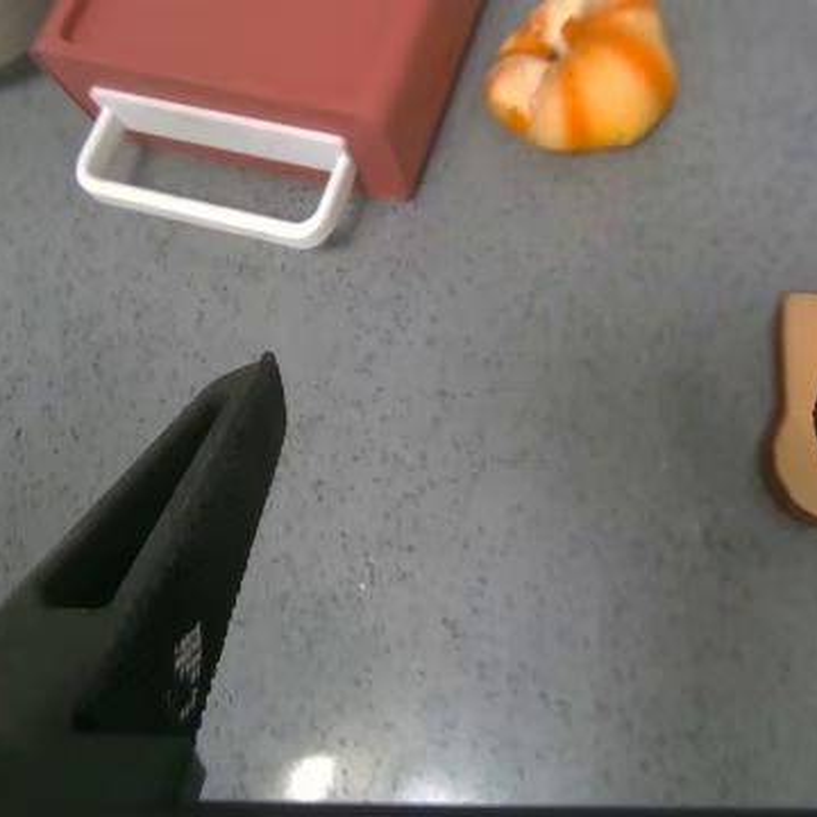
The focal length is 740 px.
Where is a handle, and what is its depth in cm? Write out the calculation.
Position in the image: (198, 125)
Endpoints: (204, 225), (227, 113)
Size in the image = √((227 - 204)² + (225 - 113)²) = 114 px
Physical size ≈ 5.9 cm
Distance = focal length · physical size / size in the image = 740 · 5.9 / 114 = 38.3 cm
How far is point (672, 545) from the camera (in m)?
0.360
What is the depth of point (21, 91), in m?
0.470
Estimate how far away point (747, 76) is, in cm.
43.0
